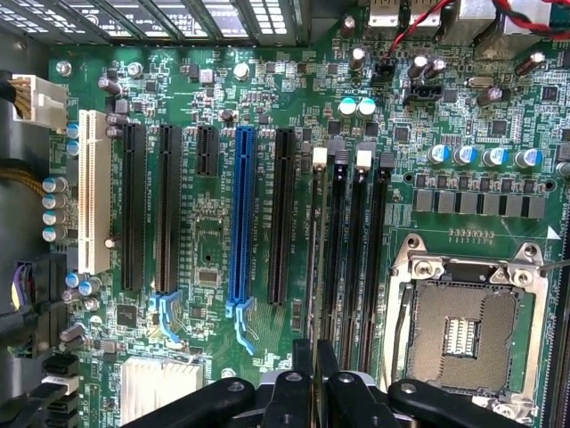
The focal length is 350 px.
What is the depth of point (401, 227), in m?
0.179
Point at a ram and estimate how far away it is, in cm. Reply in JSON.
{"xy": [318, 267], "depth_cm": 18.4}
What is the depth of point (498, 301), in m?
0.174
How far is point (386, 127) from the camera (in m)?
0.176
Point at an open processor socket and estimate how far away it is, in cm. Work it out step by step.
Location: (463, 335)
Edges: (387, 318), (542, 333)
Span in pixels = √((542 - 387)² + (333 - 318)²) = 156 px
True span ≈ 7.7 cm
Distance from the camera = focal length × true span / span in pixels = 350 × 7.7 / 156 = 17.3 cm
